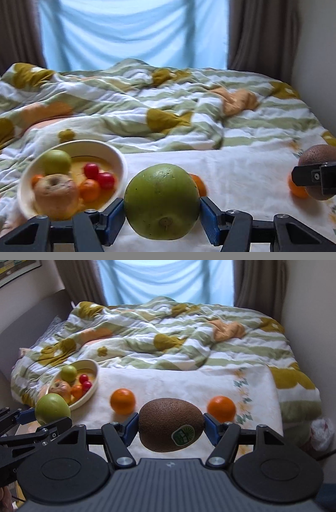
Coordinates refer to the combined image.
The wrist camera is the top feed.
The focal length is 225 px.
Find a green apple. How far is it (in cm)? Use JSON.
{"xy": [162, 201], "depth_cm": 12.5}
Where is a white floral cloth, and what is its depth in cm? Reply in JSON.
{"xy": [238, 176], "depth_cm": 37.4}
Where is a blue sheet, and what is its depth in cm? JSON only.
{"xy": [132, 22], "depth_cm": 129.9}
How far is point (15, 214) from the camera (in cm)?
30.9
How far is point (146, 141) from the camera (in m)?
0.76
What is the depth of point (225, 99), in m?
0.89
